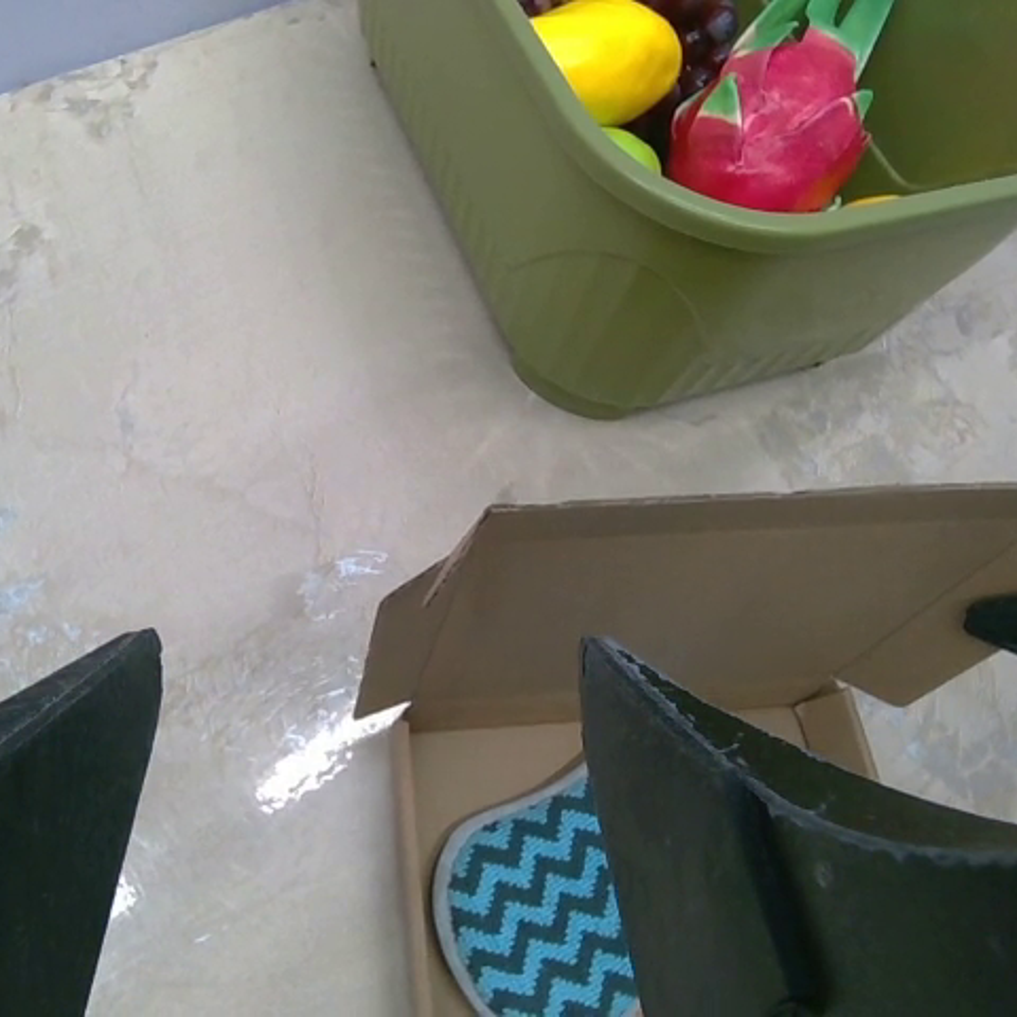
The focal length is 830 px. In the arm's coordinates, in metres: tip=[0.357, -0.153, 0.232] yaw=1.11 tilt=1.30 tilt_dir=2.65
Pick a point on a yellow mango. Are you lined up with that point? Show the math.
Yellow mango: at (617, 51)
Where the gripper would land if lowered straight down: (327, 803)
Gap right in the image ≈ 0.122 m
Gap up in the image ≈ 0.331 m
Image right, in the arm's axes = (cos(yaw), sin(yaw)) = (cos(1.11), sin(1.11)) = (0.445, 0.896)
Image up, in the arm's axes = (-sin(yaw), cos(yaw)) = (-0.896, 0.445)
Move = gap right × image right + gap up × image up = 0.122 × (0.445, 0.896) + 0.331 × (-0.896, 0.445) = (-0.242, 0.257) m
Goal = tip + move = (0.357, -0.153) + (-0.242, 0.257) = (0.115, 0.104) m
Distance to move = √((-0.242)² + 0.257²) = 0.353 m
Lined up (within 0.02 m)? 0.353 ≥ 0.02, so no
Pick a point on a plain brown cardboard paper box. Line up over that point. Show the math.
Plain brown cardboard paper box: at (772, 602)
Where the gripper would land if lowered straight down: (327, 803)
Gap right in the image ≈ 0.147 m
Gap up in the image ≈ 0.054 m
Image right, in the arm's axes = (cos(yaw), sin(yaw)) = (cos(1.11), sin(1.11)) = (0.445, 0.896)
Image up, in the arm's axes = (-sin(yaw), cos(yaw)) = (-0.896, 0.445)
Move = gap right × image right + gap up × image up = 0.147 × (0.445, 0.896) + 0.054 × (-0.896, 0.445) = (0.017, 0.156) m
Goal = tip + move = (0.357, -0.153) + (0.017, 0.156) = (0.374, 0.003) m
Distance to move = √(0.017² + 0.156²) = 0.157 m
Lined up to begin with (within 0.02 m)? 0.157 ≥ 0.02, so no
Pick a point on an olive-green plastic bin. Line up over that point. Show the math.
Olive-green plastic bin: at (636, 291)
Where the gripper would land if lowered straight down: (327, 803)
Gap right in the image ≈ 0.113 m
Gap up in the image ≈ 0.183 m
Image right, in the arm's axes = (cos(yaw), sin(yaw)) = (cos(1.11), sin(1.11)) = (0.445, 0.896)
Image up, in the arm's axes = (-sin(yaw), cos(yaw)) = (-0.896, 0.445)
Move = gap right × image right + gap up × image up = 0.113 × (0.445, 0.896) + 0.183 × (-0.896, 0.445) = (-0.114, 0.183) m
Goal = tip + move = (0.357, -0.153) + (-0.114, 0.183) = (0.243, 0.030) m
Distance to move = √((-0.114)² + 0.183²) = 0.216 m
Lined up to begin with (within 0.02 m)? 0.216 ≥ 0.02, so no
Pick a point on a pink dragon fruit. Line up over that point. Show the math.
Pink dragon fruit: at (772, 138)
Where the gripper would land if lowered straight down: (327, 803)
Gap right in the image ≈ 0.198 m
Gap up in the image ≈ 0.294 m
Image right, in the arm's axes = (cos(yaw), sin(yaw)) = (cos(1.11), sin(1.11)) = (0.445, 0.896)
Image up, in the arm's axes = (-sin(yaw), cos(yaw)) = (-0.896, 0.445)
Move = gap right × image right + gap up × image up = 0.198 × (0.445, 0.896) + 0.294 × (-0.896, 0.445) = (-0.175, 0.308) m
Goal = tip + move = (0.357, -0.153) + (-0.175, 0.308) = (0.182, 0.155) m
Distance to move = √((-0.175)² + 0.308²) = 0.354 m
Lined up to begin with (within 0.02 m)? 0.354 ≥ 0.02, so no
